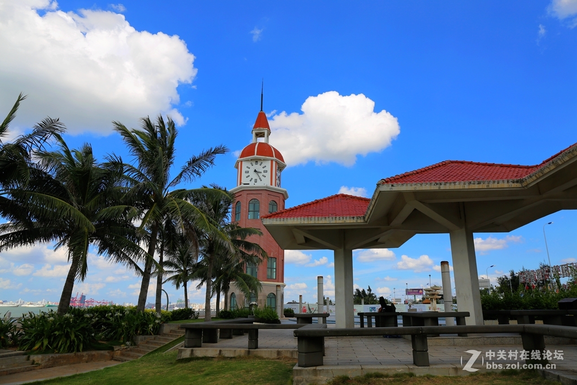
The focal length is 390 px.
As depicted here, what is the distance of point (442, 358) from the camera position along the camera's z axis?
23.7ft

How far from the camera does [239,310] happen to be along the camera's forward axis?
24.8 m

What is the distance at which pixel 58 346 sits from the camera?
1433 centimetres

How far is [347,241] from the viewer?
46.2 feet

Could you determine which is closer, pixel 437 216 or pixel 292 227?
pixel 437 216

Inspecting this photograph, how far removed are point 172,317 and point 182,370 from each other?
17896 mm

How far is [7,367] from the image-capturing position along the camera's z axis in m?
12.5

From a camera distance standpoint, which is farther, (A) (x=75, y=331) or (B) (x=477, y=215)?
(A) (x=75, y=331)

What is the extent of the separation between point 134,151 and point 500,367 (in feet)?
57.3

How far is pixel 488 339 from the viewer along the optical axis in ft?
29.8

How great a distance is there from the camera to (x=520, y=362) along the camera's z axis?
6.59 metres

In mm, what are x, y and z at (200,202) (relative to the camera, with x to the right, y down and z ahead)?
(-4762, 521, 21234)

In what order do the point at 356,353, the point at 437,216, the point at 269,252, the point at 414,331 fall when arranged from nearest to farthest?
the point at 414,331 → the point at 356,353 → the point at 437,216 → the point at 269,252

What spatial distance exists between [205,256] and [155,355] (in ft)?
40.9

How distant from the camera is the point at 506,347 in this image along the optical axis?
28.2 feet

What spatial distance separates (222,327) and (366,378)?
16.0ft

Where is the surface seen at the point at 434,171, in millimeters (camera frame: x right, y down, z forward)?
(3801, -559, 10195)

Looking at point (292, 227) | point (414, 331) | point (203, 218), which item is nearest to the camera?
point (414, 331)

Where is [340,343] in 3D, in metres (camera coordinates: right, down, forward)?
(1.42, 4.12, 10.67)

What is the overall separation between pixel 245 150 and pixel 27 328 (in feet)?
90.2

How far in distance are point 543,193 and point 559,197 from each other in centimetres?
45

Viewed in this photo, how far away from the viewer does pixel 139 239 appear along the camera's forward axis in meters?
19.1
